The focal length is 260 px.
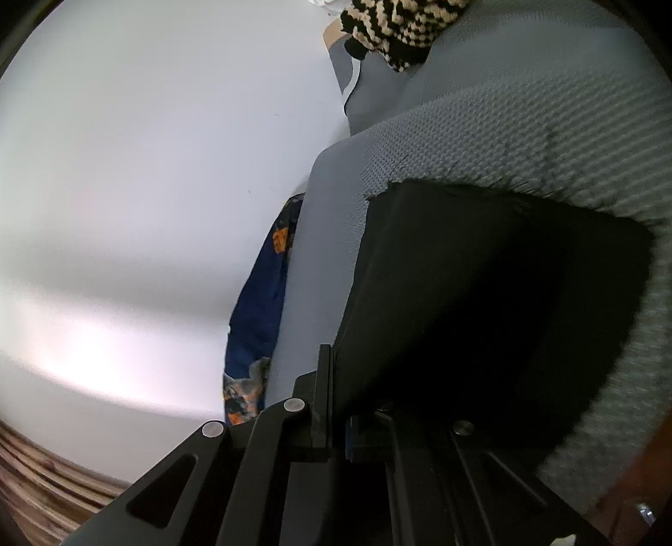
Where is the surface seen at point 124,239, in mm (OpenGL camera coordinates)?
(-532, 93, -501)

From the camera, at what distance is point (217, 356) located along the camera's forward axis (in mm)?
671

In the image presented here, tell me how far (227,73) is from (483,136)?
628 millimetres

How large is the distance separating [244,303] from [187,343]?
24.1 cm

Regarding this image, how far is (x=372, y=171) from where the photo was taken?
24.9 centimetres

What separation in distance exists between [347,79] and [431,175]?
1.673 ft

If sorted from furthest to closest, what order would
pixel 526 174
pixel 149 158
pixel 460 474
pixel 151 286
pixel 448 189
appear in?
pixel 151 286
pixel 149 158
pixel 448 189
pixel 526 174
pixel 460 474

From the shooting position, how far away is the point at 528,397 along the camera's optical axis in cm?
7.9

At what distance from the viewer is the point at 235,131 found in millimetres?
516

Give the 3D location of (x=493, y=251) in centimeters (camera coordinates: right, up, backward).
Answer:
(6.7, 1.0, -9.8)

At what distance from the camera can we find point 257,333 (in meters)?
0.58

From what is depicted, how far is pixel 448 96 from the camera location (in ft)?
0.49

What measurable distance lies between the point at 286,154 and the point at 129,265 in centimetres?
48.8

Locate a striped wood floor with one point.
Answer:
[37, 477]

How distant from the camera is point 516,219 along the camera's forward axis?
0.09 meters

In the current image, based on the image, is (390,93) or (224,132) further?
(224,132)

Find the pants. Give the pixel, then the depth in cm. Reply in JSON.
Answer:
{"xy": [485, 315], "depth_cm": 10.0}

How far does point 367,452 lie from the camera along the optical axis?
64 mm

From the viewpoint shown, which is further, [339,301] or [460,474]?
[339,301]
